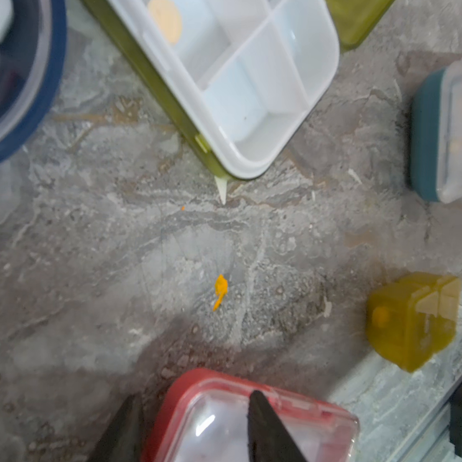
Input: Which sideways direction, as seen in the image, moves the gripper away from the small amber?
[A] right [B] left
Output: [B] left
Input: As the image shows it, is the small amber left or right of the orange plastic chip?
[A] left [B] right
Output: [B] right
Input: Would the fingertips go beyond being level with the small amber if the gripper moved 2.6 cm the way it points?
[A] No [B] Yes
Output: [A] No
